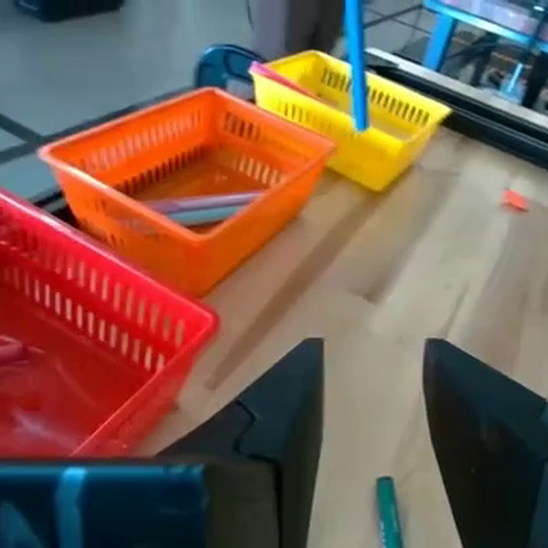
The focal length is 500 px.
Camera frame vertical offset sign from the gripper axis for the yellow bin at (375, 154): up
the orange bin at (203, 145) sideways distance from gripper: left by 11.3 centimetres
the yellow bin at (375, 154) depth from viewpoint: 39.4 centimetres
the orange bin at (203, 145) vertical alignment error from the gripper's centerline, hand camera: up by 2.3 centimetres
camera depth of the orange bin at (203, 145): 37.5 centimetres
